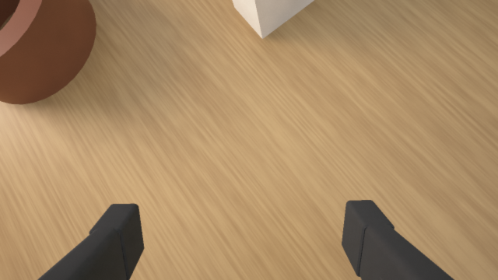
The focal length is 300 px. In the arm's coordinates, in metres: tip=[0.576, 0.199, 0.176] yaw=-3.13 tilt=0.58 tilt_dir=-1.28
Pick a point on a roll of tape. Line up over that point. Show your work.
Roll of tape: pixel (43, 47)
Spot straight below the gripper: (265, 219)
Offset right in the picture ≈ -0.137 m
Offset up in the picture ≈ 0.109 m
Picture right, in the arm's axes = (cos(yaw), sin(yaw)) = (cos(-3.13), sin(-3.13)) = (-1.000, -0.012)
Picture up, in the arm's axes = (-sin(yaw), cos(yaw)) = (0.012, -1.000)
Move = offset right × picture right + offset up × picture up = -0.137 × (-1.000, -0.012) + 0.109 × (0.012, -1.000) = (0.138, -0.107) m
Target = tip + move = (0.576, 0.199) + (0.138, -0.107) = (0.714, 0.092) m
Distance to move = √(0.138² + (-0.107)²) = 0.175 m
Lined up already (within 0.02 m)? 0.175 ≥ 0.02, so no
